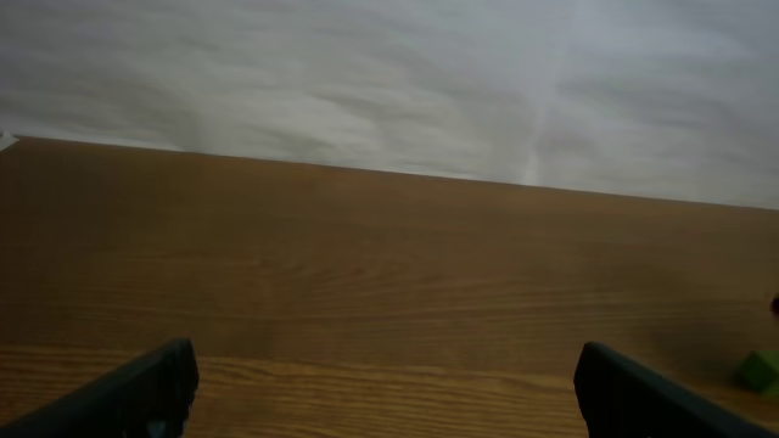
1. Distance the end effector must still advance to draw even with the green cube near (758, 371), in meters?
I'd say 0.188 m.
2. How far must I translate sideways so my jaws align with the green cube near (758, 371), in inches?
Best guess: 12.1 in right.
